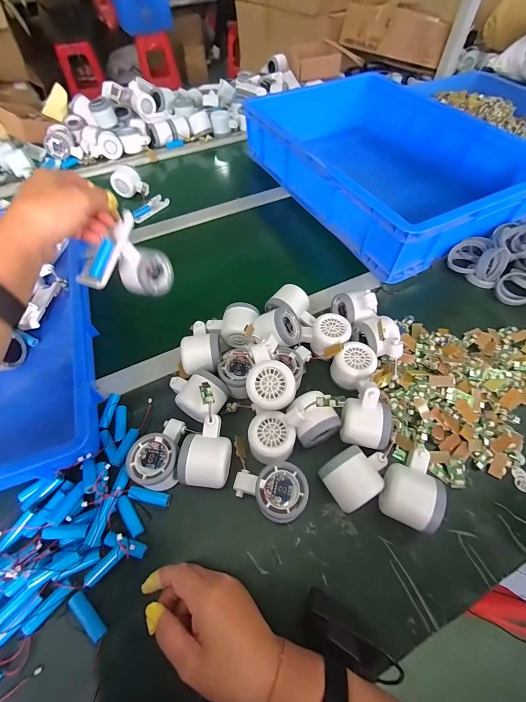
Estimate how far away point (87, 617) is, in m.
0.302
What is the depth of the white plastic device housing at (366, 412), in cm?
37.7
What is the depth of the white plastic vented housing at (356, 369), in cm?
43.4
